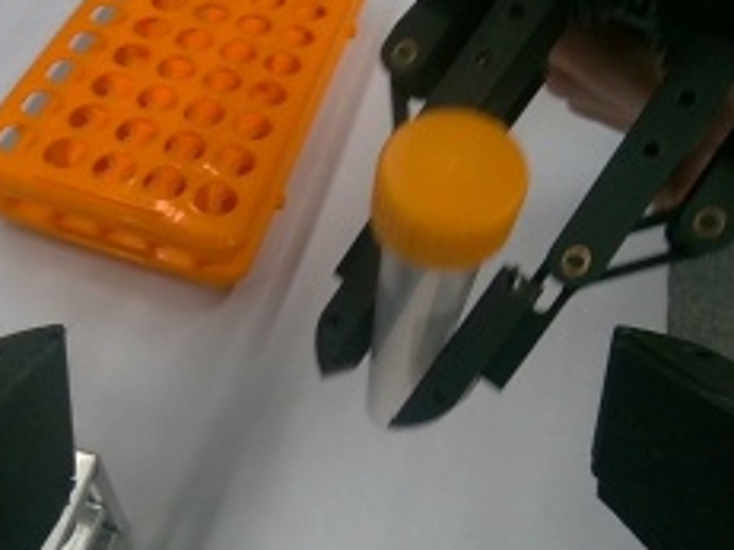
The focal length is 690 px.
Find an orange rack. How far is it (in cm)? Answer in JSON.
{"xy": [135, 147], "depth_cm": 29.0}
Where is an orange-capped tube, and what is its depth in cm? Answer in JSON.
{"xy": [452, 179], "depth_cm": 10.3}
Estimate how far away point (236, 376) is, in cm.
29.3
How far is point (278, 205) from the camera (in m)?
0.317
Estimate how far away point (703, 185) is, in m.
0.123
